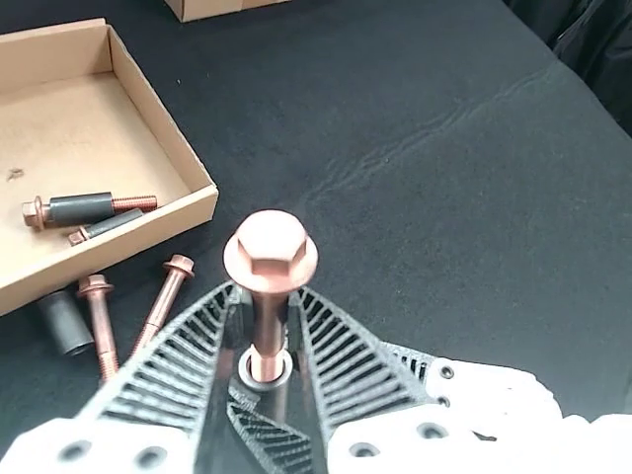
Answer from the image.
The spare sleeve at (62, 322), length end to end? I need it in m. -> 0.037 m
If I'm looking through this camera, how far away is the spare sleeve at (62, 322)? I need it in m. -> 0.247 m
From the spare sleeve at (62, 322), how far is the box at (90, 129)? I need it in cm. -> 13.9 cm
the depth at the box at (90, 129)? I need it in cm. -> 31.4 cm
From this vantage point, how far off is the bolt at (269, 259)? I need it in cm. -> 10.5 cm
